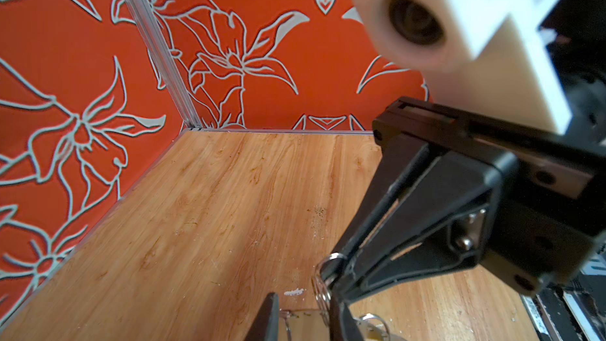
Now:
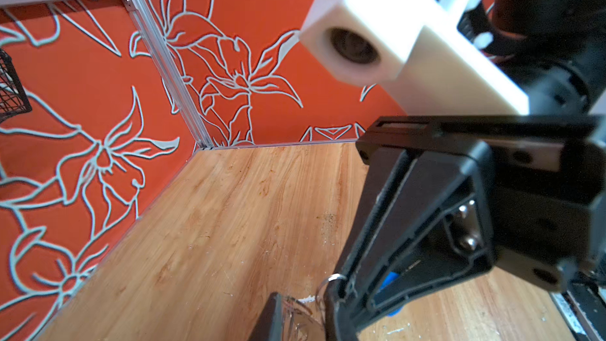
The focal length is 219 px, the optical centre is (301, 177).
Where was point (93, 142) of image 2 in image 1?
[70, 116]
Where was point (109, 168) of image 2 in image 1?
[88, 144]
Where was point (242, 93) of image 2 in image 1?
[235, 73]
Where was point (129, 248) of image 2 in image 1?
[110, 231]
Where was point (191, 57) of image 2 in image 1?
[180, 29]
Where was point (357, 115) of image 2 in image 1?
[352, 107]
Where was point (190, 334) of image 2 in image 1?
[176, 322]
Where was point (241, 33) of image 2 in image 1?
[237, 8]
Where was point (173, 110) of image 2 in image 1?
[160, 86]
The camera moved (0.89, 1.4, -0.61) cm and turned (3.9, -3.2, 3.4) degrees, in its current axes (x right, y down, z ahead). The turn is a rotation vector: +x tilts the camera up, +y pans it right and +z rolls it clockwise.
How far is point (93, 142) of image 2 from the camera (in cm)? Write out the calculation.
Match in image 1: (70, 116)
Lens distortion: small
Without the rotation = (70, 116) rotated by (-3.9, 3.2, -3.4) degrees = (95, 147)
Parallax in y = 147 - 142 = 5 px, too small to triangulate
Depth by eye ≈ 45.0 cm
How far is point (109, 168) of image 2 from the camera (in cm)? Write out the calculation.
Match in image 1: (88, 144)
Lens distortion: small
Without the rotation = (88, 144) rotated by (-3.9, 3.2, -3.4) degrees = (111, 172)
Parallax in y = 172 - 168 = 4 px, too small to triangulate
Depth by eye ≈ 47.7 cm
